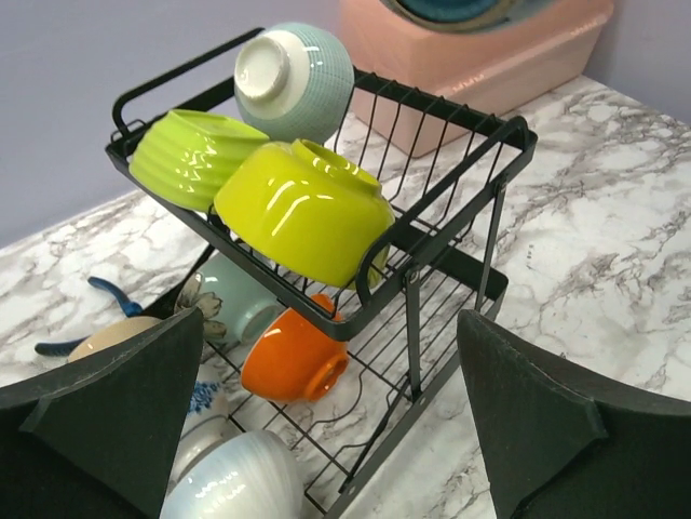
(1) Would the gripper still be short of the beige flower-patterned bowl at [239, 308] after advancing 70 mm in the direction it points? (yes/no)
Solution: Yes.
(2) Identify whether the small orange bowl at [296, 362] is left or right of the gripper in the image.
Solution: Left.
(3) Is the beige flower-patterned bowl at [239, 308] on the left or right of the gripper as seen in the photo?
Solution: Left.
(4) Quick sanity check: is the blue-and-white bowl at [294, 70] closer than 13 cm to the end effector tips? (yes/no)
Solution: No.
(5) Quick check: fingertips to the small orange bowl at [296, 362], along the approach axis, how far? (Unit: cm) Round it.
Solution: 9 cm.
